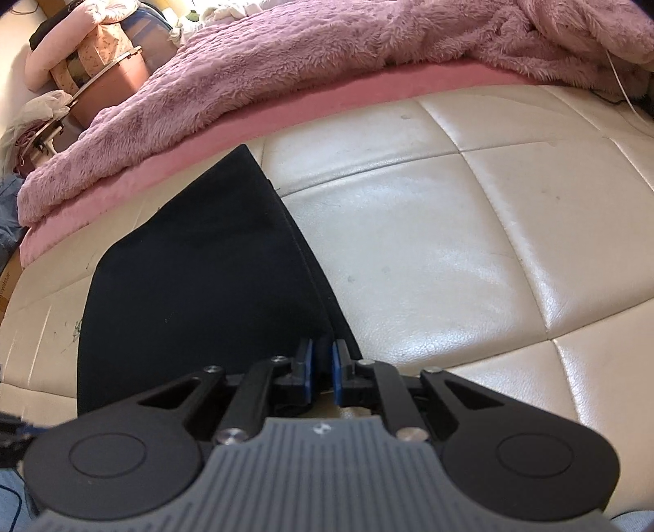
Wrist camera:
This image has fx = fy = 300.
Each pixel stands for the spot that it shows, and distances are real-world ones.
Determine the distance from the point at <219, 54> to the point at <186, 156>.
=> Approx. 19.1 centimeters
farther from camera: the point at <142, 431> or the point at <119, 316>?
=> The point at <119, 316>
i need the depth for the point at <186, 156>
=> Approx. 40.2 centimeters
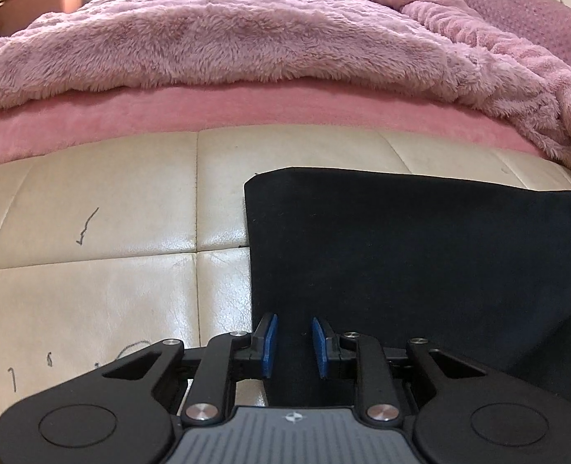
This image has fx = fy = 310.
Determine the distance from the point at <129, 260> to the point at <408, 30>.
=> Approx. 49.2 centimeters
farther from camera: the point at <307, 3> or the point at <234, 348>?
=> The point at <307, 3>
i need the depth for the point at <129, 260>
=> Approx. 18.9 centimeters
